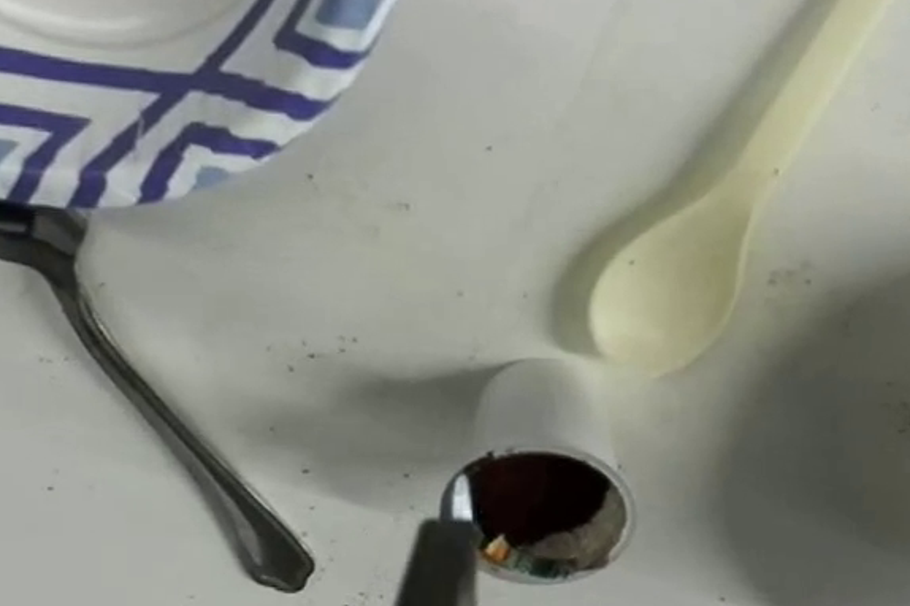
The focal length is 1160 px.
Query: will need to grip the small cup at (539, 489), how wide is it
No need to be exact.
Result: 0.04 m
